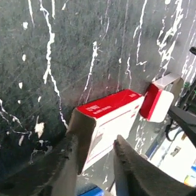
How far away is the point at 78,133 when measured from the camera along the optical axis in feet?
0.464

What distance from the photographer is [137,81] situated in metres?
0.213

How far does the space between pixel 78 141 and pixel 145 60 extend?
0.307 ft

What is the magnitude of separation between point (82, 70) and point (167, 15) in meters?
0.106

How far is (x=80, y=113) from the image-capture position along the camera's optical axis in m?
0.137

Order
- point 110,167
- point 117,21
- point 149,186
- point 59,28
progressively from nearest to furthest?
point 149,186, point 59,28, point 117,21, point 110,167

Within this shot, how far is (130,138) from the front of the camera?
0.956 ft

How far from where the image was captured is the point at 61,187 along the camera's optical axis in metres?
0.099

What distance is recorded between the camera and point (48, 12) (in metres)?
0.088

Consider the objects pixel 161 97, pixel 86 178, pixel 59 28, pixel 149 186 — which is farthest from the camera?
pixel 161 97

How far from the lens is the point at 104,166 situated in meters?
0.250

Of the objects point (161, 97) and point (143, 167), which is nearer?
point (143, 167)

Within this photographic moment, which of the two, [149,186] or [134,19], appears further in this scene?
[134,19]

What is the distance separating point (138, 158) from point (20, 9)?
68 millimetres

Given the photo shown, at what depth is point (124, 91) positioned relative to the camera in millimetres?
186

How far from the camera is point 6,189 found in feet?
0.229

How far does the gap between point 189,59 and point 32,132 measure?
0.333 m

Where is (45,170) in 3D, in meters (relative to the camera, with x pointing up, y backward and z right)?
(-0.025, -0.088, -0.018)

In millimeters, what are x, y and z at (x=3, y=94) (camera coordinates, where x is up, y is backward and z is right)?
(1, -87, -32)

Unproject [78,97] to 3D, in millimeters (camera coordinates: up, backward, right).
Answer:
(0, -135, -10)

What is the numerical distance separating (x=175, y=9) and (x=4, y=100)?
0.169 metres

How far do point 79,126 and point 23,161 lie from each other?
3.5 centimetres

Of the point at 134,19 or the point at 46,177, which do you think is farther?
the point at 134,19
